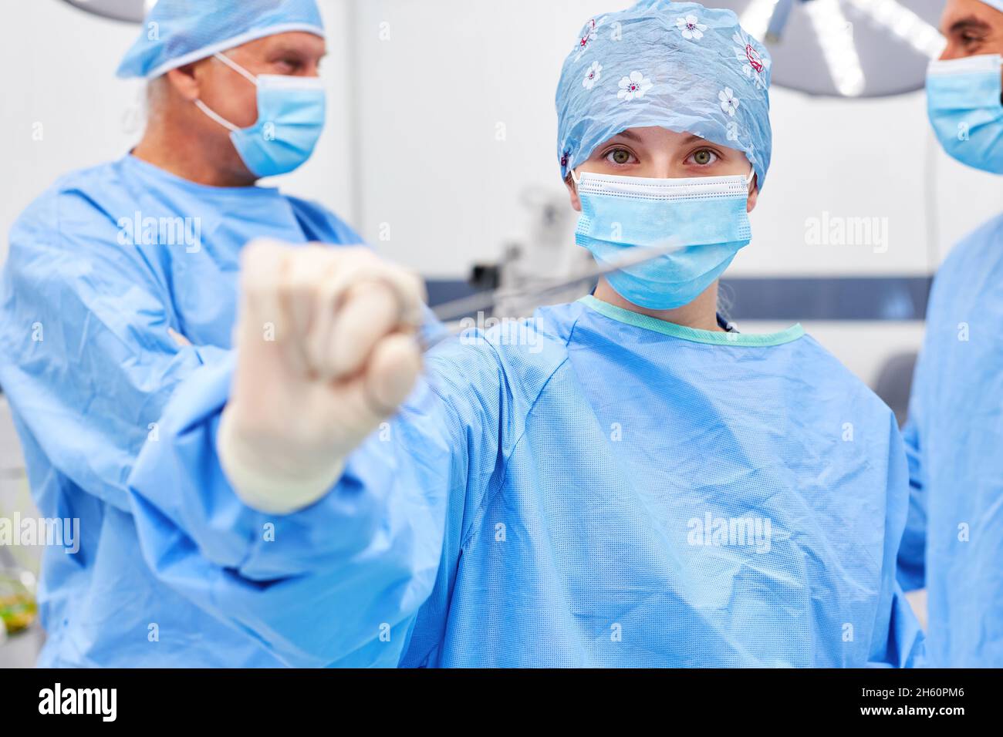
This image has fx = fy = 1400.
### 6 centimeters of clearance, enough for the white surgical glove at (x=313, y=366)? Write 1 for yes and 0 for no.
0

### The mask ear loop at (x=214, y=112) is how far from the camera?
~134.7 centimeters

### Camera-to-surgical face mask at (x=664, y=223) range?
~103.1 centimeters

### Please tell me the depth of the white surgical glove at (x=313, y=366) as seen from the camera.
~69.1 centimeters

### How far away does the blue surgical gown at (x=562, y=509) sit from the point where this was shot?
~100.0 centimeters

